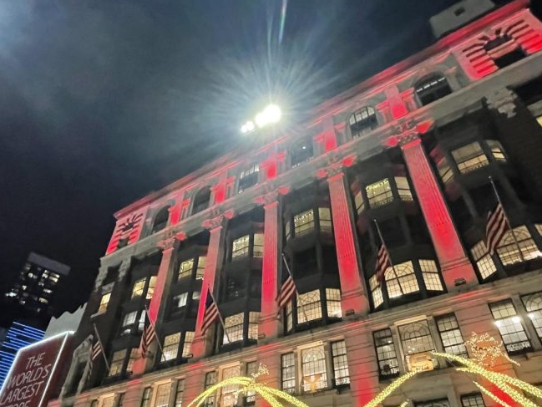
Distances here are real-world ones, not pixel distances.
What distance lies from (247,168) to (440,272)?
2237 centimetres

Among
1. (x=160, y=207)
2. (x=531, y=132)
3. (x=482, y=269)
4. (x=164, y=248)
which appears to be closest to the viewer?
(x=482, y=269)

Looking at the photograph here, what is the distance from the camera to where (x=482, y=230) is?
2083 cm

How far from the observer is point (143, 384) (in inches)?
1018

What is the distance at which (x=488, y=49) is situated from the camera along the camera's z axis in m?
31.2

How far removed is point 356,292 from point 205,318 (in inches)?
373

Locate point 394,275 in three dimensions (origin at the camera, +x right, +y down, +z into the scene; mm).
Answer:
(6952, 4281, 21865)

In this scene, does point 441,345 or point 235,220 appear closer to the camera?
point 441,345

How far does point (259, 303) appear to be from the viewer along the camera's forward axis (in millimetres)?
26623

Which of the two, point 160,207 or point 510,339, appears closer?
point 510,339

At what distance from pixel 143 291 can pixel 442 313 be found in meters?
25.1

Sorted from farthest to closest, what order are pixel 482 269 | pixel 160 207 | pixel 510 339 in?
1. pixel 160 207
2. pixel 482 269
3. pixel 510 339

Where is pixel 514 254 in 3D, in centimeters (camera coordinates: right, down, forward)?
(1185, 269, 1925)

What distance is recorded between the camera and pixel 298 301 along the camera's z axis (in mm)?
24195

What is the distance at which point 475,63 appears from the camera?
1208 inches

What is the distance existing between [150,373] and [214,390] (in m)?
6.43

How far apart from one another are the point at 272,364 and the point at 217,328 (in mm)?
6311

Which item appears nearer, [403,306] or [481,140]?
[403,306]

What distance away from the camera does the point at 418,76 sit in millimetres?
33759

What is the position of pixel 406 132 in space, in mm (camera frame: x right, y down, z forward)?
(9710, -4833, 29411)

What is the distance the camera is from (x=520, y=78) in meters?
27.4

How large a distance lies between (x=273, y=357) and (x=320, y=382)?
338cm

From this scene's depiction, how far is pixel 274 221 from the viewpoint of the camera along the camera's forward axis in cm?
3084
